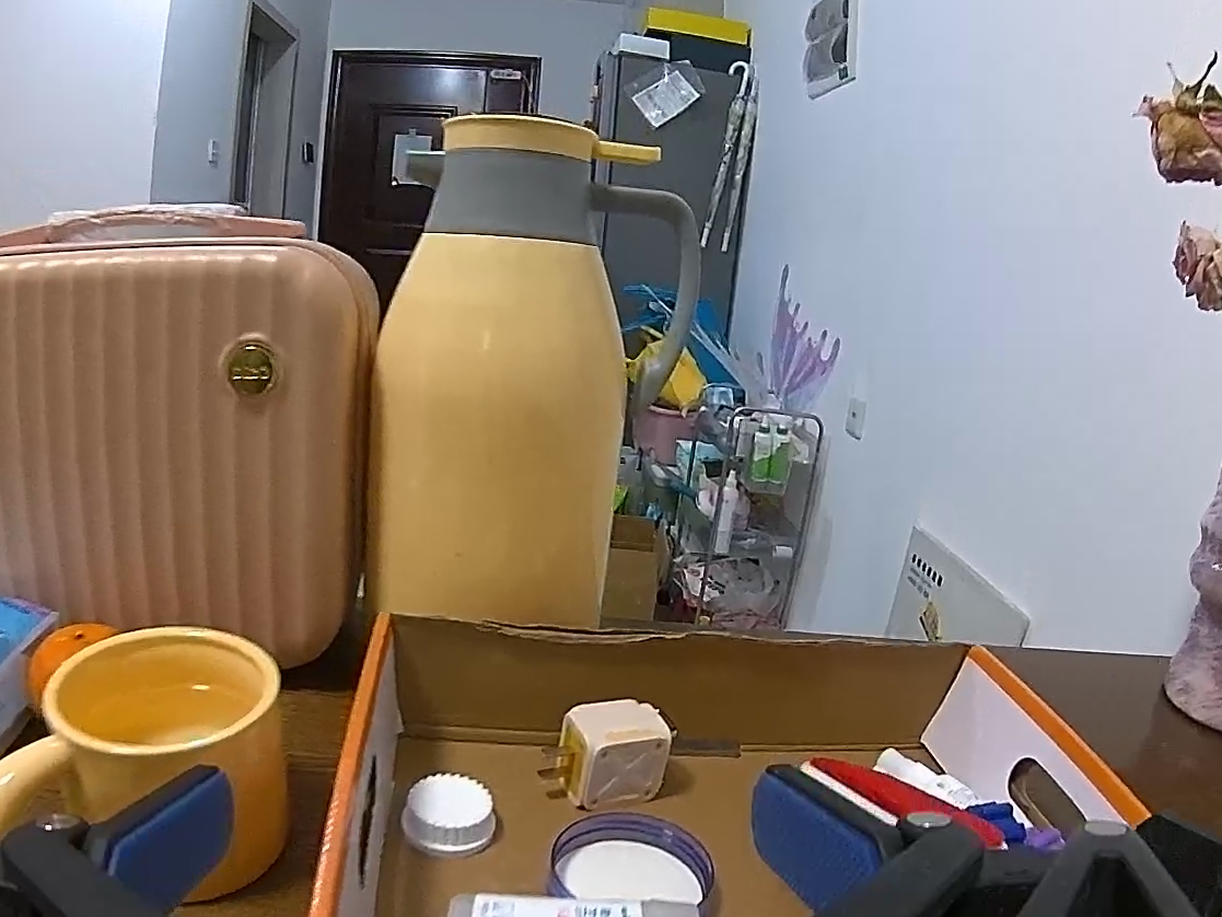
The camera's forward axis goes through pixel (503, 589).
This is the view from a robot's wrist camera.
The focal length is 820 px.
Locate the round purple-rimmed lid in 3D relative to the camera. Output x, y, z in millimetres, where the axes are x forward, y left, z up.
Answer: [341, -50, -110]
Determine the vector, in millimetres, from the camera's origin to the yellow thermos jug, with components along x forward, y left, z up.
Answer: [383, -3, 103]
Please state where the yellow mug is relative to the camera as three numbers (x, y, z) in millimetres, using axes x forward, y left, z up.
Answer: [332, 154, -60]
